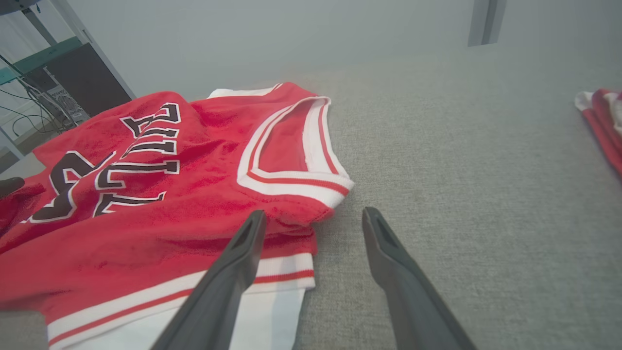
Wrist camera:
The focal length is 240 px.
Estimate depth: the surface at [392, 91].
Close to 0.227 m.

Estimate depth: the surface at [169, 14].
Close to 0.551 m.

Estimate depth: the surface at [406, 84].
Close to 0.230 m.

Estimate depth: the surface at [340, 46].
Close to 0.548 m.

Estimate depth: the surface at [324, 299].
Close to 0.112 m.

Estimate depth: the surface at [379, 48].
Close to 0.540 m.

